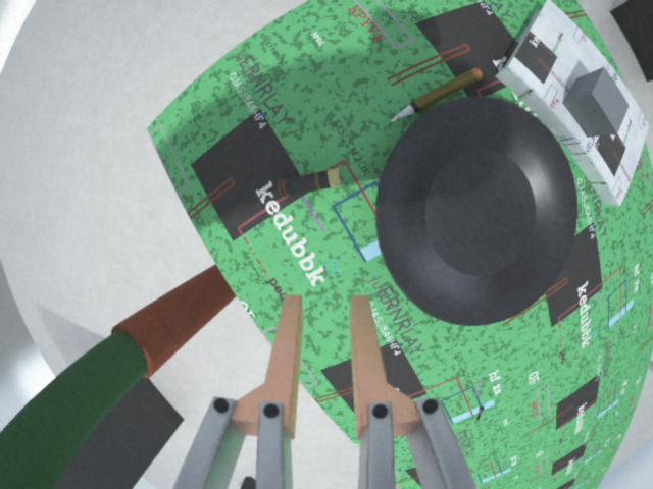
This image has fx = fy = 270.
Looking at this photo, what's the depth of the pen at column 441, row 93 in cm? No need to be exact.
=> 17 cm
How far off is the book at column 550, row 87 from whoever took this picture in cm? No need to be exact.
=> 14 cm
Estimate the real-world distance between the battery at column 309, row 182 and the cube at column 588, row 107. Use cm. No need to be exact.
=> 24 cm
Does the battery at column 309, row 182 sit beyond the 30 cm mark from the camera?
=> No
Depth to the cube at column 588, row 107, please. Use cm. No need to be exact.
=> 11 cm
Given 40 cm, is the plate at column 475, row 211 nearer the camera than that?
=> Yes
